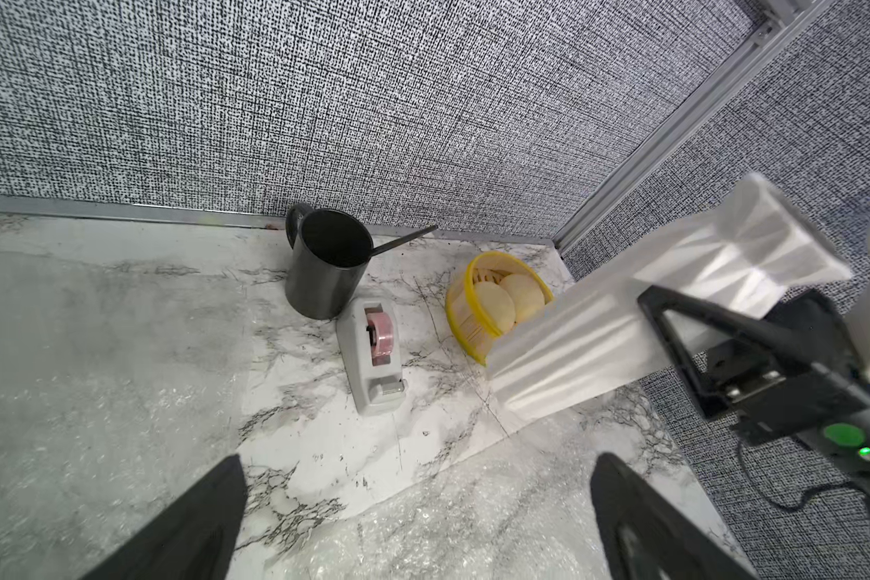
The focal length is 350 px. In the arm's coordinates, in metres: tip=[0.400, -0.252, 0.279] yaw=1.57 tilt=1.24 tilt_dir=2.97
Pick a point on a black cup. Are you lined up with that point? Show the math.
Black cup: at (329, 238)
Going straight down, the gripper lands at: (261, 561)
Offset right in the image ≈ -0.008 m (measured parallel to the ground, though from here the point appears right of the landing spot)
Offset up in the image ≈ 0.269 m
Image right, in the arm's axes = (cos(yaw), sin(yaw)) = (cos(1.57), sin(1.57)) = (0.001, 1.000)
Image up, in the arm's axes = (-sin(yaw), cos(yaw)) = (-1.000, 0.001)
Move = offset right × image right + offset up × image up = -0.008 × (0.001, 1.000) + 0.269 × (-1.000, 0.001) = (-0.269, -0.008) m
New position = tip + move = (0.400, -0.252) + (-0.269, -0.008) = (0.131, -0.260) m
Length of the move = √((-0.269)² + (-0.008)²) = 0.269 m
Lined up (within 0.02 m)? 0.269 ≥ 0.02, so no
